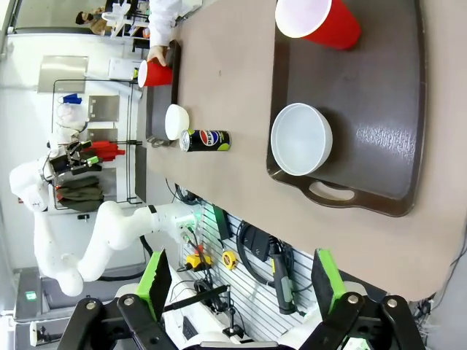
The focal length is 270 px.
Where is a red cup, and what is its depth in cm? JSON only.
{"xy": [325, 22], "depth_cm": 27.3}
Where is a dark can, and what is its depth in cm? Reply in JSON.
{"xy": [193, 140], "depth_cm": 57.7}
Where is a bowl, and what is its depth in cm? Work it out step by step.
Pixel: (300, 134)
Edges: (301, 103), (301, 175)
Span in pixels = 175 − 103 = 72 px
Actual span ≈ 11.5 cm
Depth = focal length × actual span / span in pixels = 270 × 11.5 / 72 = 43.1 cm
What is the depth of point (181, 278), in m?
1.126
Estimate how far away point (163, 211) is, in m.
1.031
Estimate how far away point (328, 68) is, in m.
0.397
